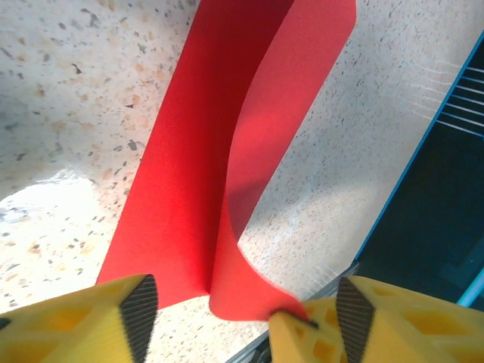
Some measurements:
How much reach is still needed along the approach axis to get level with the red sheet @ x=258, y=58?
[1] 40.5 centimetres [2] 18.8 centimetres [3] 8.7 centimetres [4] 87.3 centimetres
[3] 8.7 centimetres
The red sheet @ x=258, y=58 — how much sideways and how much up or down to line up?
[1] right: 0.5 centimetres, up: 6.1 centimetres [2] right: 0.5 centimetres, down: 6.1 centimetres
[1] right: 0.5 centimetres, up: 6.1 centimetres
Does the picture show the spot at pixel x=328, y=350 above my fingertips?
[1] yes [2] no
[2] no
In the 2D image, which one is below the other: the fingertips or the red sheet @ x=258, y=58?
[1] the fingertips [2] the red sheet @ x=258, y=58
[1] the fingertips
